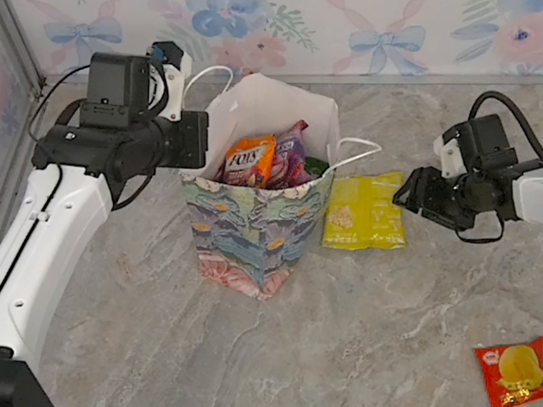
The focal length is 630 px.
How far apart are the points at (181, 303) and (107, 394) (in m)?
0.158
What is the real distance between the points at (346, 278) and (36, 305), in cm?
58.0
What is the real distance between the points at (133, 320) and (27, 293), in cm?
48.6
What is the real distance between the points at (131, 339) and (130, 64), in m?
0.457
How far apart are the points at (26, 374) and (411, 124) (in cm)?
86.4
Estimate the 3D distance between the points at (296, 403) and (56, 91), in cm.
51.2
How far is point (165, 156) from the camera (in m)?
0.713
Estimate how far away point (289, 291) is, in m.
0.956
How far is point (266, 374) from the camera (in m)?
0.876
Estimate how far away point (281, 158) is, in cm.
89.8
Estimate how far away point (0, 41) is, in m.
1.146
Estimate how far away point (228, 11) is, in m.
1.149
